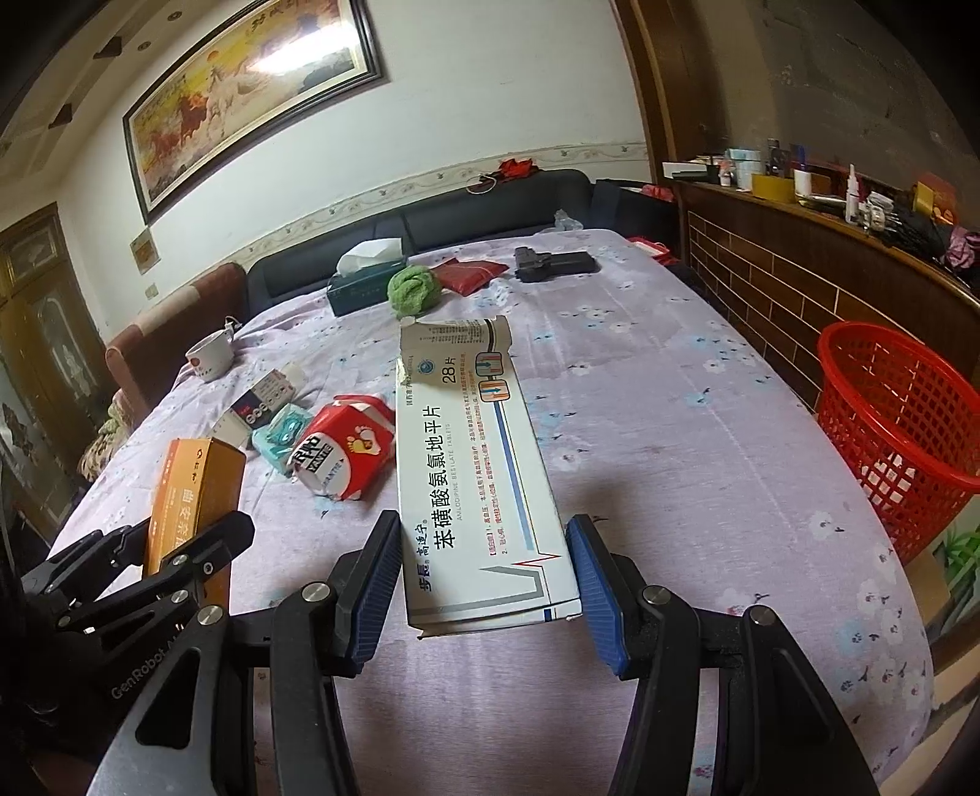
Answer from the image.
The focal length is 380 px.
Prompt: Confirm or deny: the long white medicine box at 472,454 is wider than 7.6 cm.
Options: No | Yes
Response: No

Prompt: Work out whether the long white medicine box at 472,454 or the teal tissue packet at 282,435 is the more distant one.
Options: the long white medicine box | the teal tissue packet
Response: the teal tissue packet

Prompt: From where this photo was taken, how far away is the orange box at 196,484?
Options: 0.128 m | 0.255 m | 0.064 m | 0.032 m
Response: 0.128 m

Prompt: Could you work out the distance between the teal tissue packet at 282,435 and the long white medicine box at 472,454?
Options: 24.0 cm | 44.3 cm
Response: 24.0 cm

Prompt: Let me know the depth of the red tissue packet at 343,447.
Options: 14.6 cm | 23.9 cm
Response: 23.9 cm

